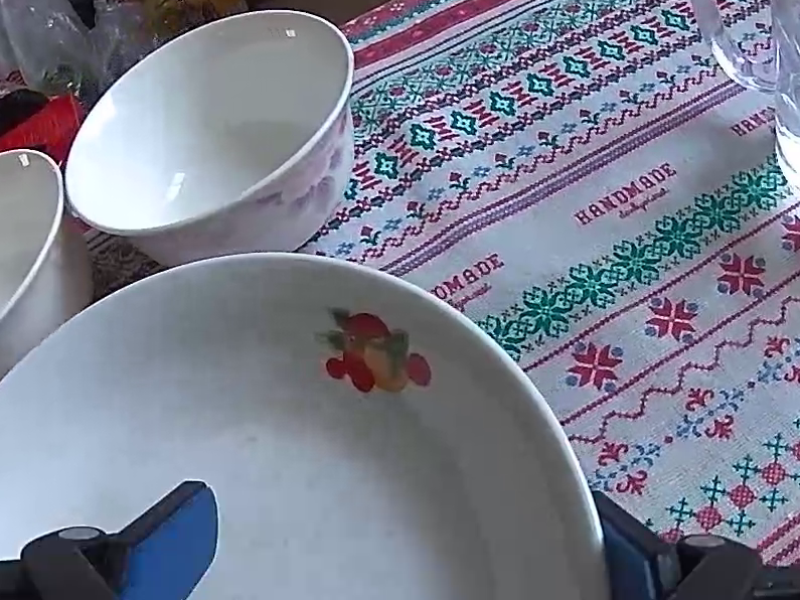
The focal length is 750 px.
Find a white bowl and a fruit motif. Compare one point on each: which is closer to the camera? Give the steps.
White bowl: pixel (219, 147), depth ≈ 29.6 cm
Fruit motif: pixel (370, 356), depth ≈ 15.9 cm
Depths: 15.9 < 29.6
Closer to the camera: fruit motif
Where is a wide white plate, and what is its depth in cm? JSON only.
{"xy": [410, 548], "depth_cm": 14.5}
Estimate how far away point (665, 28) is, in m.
0.287
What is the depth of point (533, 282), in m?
0.236
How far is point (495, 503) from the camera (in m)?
0.138
